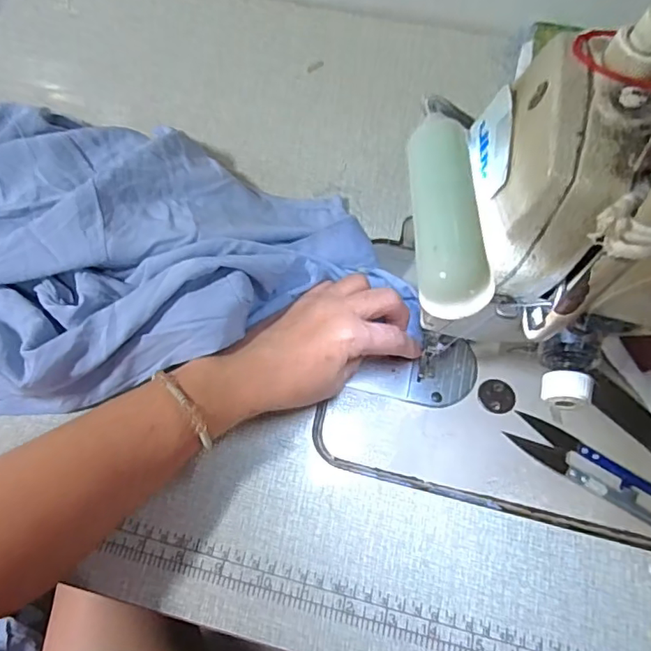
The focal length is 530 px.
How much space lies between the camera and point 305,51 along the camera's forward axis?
1.665 feet

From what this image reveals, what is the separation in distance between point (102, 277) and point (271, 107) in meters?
0.224

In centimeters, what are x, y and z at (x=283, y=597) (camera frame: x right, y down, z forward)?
(-2.8, 16.6, 30.5)

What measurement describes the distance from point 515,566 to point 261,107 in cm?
40.6

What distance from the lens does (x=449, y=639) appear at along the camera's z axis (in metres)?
0.308

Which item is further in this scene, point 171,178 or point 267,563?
point 171,178

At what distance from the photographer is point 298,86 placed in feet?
1.608

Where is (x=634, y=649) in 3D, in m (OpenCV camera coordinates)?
(0.174, 0.190, 0.321)

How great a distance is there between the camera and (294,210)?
1.398 feet

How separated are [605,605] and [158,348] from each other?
31.2cm

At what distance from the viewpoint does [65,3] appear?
0.517 m

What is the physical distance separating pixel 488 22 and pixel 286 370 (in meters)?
0.403

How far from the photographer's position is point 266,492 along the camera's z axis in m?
0.331

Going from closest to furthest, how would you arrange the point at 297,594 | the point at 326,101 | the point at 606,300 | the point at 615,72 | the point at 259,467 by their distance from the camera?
the point at 615,72, the point at 606,300, the point at 297,594, the point at 259,467, the point at 326,101

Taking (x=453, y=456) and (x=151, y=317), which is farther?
(x=453, y=456)

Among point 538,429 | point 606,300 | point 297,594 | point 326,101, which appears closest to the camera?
point 606,300

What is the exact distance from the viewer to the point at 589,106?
0.193 metres

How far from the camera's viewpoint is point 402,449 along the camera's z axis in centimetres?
35.6

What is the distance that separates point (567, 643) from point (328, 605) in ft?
0.456

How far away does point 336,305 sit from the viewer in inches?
13.53

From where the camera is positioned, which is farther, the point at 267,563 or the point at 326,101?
the point at 326,101

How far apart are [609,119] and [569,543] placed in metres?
0.259

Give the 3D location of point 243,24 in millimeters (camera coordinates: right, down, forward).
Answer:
(-84, -278, 515)
